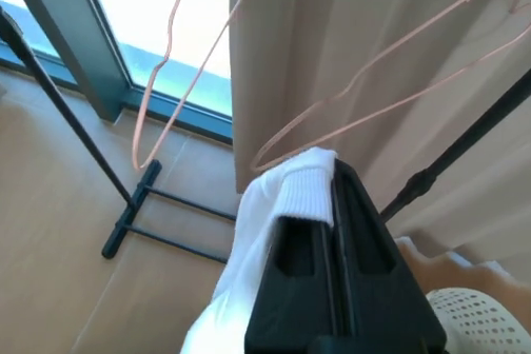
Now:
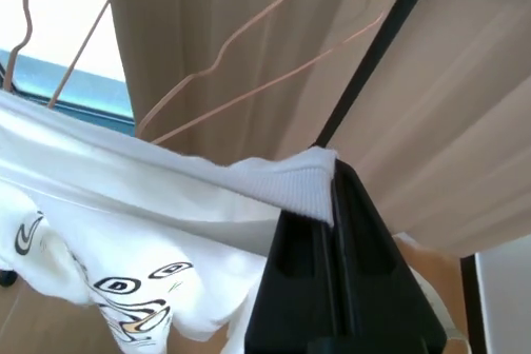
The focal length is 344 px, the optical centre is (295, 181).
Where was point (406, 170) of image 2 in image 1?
[514, 200]
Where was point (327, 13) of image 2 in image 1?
[454, 26]
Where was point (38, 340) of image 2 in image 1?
[128, 312]
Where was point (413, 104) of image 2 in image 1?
out of view
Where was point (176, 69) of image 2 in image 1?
[280, 75]
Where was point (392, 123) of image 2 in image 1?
[508, 149]
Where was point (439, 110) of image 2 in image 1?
out of view
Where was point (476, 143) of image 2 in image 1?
out of view
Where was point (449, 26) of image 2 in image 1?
out of view
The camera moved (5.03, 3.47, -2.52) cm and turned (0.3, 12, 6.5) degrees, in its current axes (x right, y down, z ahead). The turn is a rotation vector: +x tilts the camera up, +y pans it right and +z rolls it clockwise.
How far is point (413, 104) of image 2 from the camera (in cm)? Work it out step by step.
Same point in image 1: out of view, so can't triangulate
Estimated depth ≈ 77.9 cm
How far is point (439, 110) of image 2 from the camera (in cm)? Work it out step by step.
Same point in image 1: out of view, so can't triangulate
Estimated depth ≈ 79.0 cm
